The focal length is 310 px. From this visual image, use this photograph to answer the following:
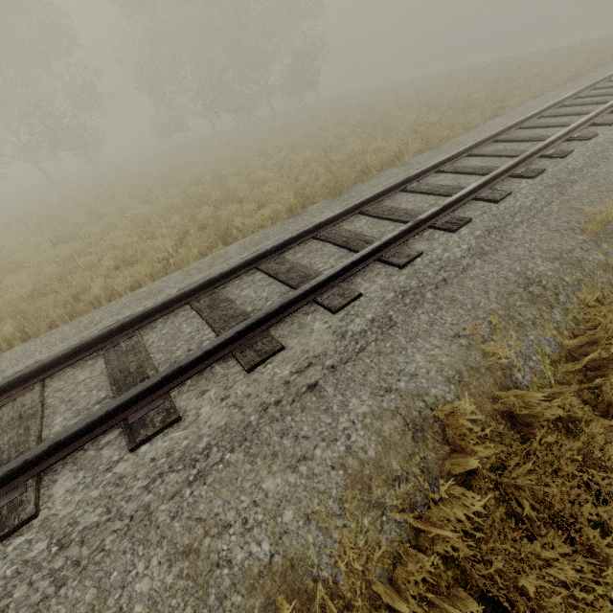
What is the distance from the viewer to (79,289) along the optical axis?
22.6ft

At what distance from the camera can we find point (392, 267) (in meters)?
4.26

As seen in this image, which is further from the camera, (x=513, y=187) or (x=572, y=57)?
(x=572, y=57)

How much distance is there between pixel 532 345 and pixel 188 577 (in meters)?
3.58

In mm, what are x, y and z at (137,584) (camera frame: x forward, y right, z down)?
(2078, -1146, 1887)

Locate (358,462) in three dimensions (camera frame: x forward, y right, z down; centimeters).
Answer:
(245, 42, 124)

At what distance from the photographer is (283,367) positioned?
321 cm

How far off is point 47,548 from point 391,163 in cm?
1040

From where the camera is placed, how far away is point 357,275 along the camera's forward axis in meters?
4.29

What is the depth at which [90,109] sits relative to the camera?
25.6 meters

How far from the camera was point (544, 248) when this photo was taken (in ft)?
13.5

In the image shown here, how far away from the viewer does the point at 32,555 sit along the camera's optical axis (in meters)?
2.26

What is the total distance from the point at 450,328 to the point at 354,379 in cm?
122

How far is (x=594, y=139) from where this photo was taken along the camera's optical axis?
21.6 ft

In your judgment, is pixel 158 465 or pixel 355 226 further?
pixel 355 226

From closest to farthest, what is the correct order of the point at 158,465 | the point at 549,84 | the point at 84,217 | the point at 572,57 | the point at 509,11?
the point at 158,465, the point at 84,217, the point at 549,84, the point at 572,57, the point at 509,11

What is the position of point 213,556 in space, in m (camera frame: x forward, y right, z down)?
(2.12, -0.65, 1.73)

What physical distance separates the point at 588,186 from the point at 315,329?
18.2 feet

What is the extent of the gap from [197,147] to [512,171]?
84.5 ft

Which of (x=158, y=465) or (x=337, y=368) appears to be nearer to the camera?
(x=158, y=465)

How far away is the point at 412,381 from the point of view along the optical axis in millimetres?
2895

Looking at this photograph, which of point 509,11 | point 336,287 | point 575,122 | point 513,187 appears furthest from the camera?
point 509,11
